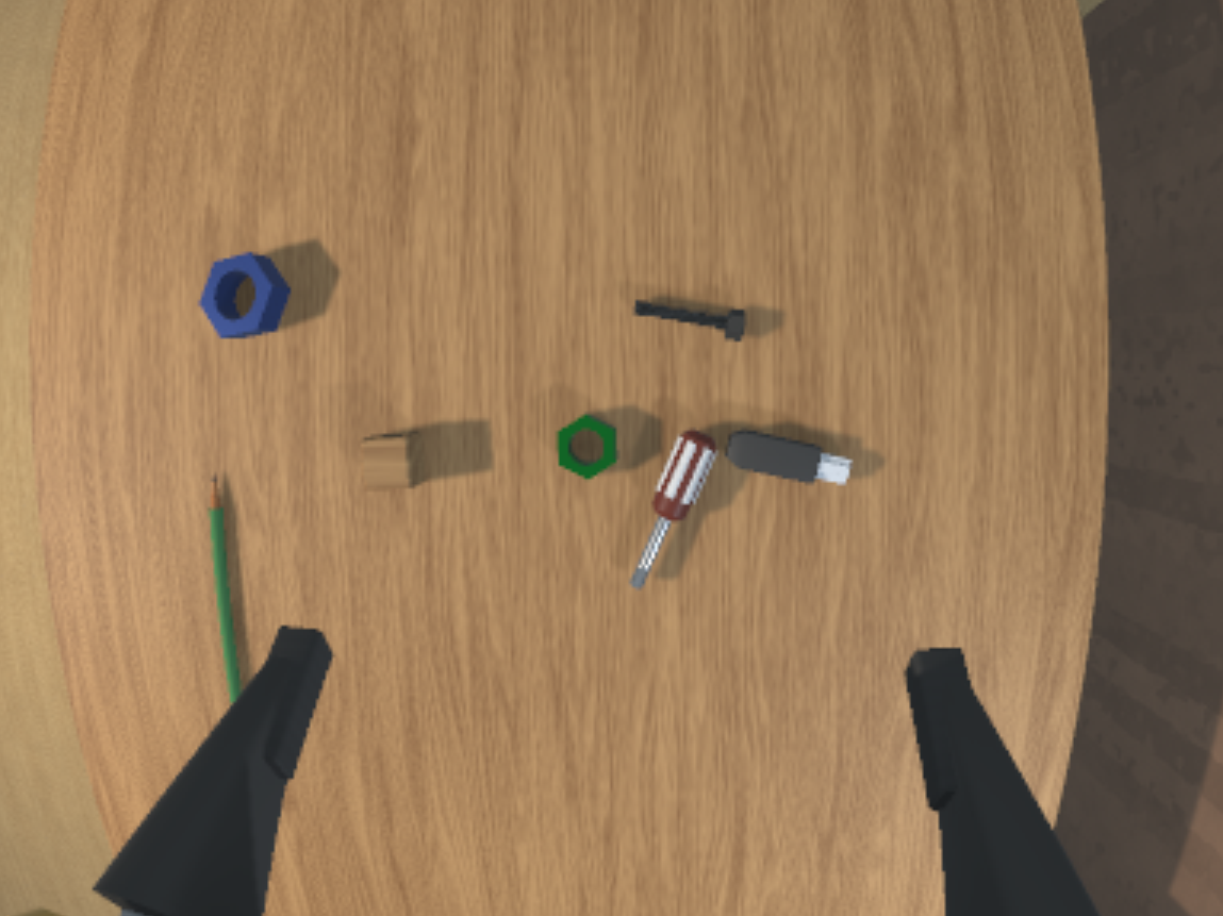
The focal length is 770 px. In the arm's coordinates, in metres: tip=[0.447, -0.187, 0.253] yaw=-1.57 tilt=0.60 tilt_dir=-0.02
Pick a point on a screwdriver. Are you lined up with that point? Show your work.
Screwdriver: pixel (675, 493)
Where the gripper would land if lowered straight down: (647, 470)
Error right in the picture ≈ 0.013 m
Error up in the picture ≈ -0.008 m
Picture right, in the arm's axes = (cos(yaw), sin(yaw)) = (cos(-1.57), sin(-1.57)) = (0.001, -1.000)
Picture up, in the arm's axes = (-sin(yaw), cos(yaw)) = (1.000, 0.001)
Move = error right × picture right + error up × picture up = 0.013 × (0.001, -1.000) + (-0.008) × (1.000, 0.001) = (-0.008, -0.013) m
New position = tip + move = (0.447, -0.187) + (-0.008, -0.013) = (0.439, -0.200) m
Length of the move = √((-0.008)² + (-0.013)²) = 0.015 m
Lined up (within 0.02 m)? 0.015 < 0.02, so yes
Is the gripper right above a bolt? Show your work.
Bolt: pixel (697, 317)
Where the gripper would land if lowered straight down: (647, 470)
Error right in the picture ≈ 0.022 m
Error up in the picture ≈ 0.070 m
Picture right, in the arm's axes = (cos(yaw), sin(yaw)) = (cos(-1.57), sin(-1.57)) = (0.001, -1.000)
Picture up, in the arm's axes = (-sin(yaw), cos(yaw)) = (1.000, 0.001)
Move = error right × picture right + error up × picture up = 0.022 × (0.001, -1.000) + 0.070 × (1.000, 0.001) = (0.070, -0.022) m
New position = tip + move = (0.447, -0.187) + (0.070, -0.022) = (0.517, -0.209) m
Length of the move = √(0.070² + (-0.022)²) = 0.073 m
Lined up (within 0.02 m)? 0.073 ≥ 0.02, so no
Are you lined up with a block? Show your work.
Block: pixel (394, 461)
Where the gripper would land if lowered straight down: (647, 470)
Error right in the picture ≈ -0.114 m
Error up in the picture ≈ 0.005 m
Picture right, in the arm's axes = (cos(yaw), sin(yaw)) = (cos(-1.57), sin(-1.57)) = (0.001, -1.000)
Picture up, in the arm's axes = (-sin(yaw), cos(yaw)) = (1.000, 0.001)
Move = error right × picture right + error up × picture up = -0.114 × (0.001, -1.000) + 0.005 × (1.000, 0.001) = (0.005, 0.114) m
New position = tip + move = (0.447, -0.187) + (0.005, 0.114) = (0.452, -0.073) m
Length of the move = √(0.005² + 0.114²) = 0.114 m
Lined up (within 0.02 m)? 0.114 ≥ 0.02, so no
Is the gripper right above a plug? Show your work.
Plug: pixel (783, 458)
Where the gripper would land if lowered straight down: (647, 470)
Error right in the picture ≈ 0.061 m
Error up in the picture ≈ 0.008 m
Picture right, in the arm's axes = (cos(yaw), sin(yaw)) = (cos(-1.57), sin(-1.57)) = (0.001, -1.000)
Picture up, in the arm's axes = (-sin(yaw), cos(yaw)) = (1.000, 0.001)
Move = error right × picture right + error up × picture up = 0.061 × (0.001, -1.000) + 0.008 × (1.000, 0.001) = (0.008, -0.061) m
New position = tip + move = (0.447, -0.187) + (0.008, -0.061) = (0.455, -0.248) m
Length of the move = √(0.008² + (-0.061)²) = 0.062 m
Lined up (within 0.02 m)? 0.062 ≥ 0.02, so no
